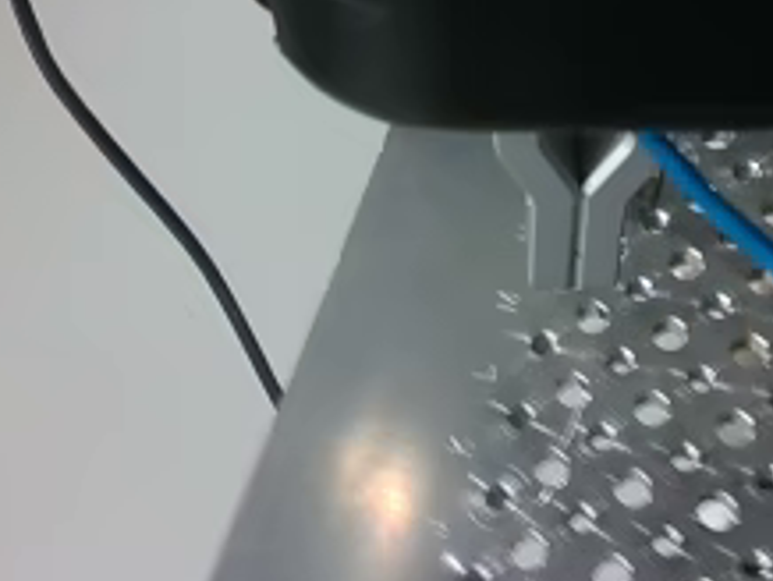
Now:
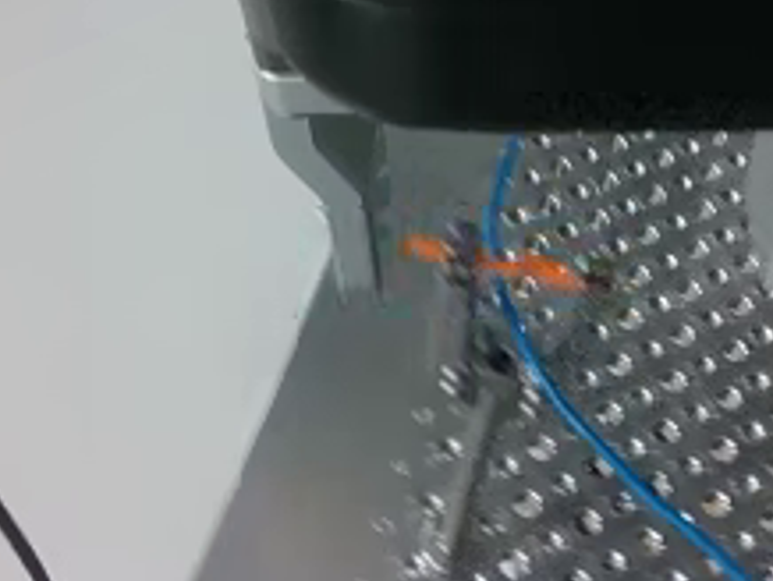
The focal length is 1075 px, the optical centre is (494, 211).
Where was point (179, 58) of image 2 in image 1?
out of view
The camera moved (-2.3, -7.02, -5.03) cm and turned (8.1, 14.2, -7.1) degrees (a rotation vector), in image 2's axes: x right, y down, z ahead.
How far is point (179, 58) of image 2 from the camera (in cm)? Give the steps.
In image 1: out of view, so can't triangulate
Depth ≈ 45.9 cm
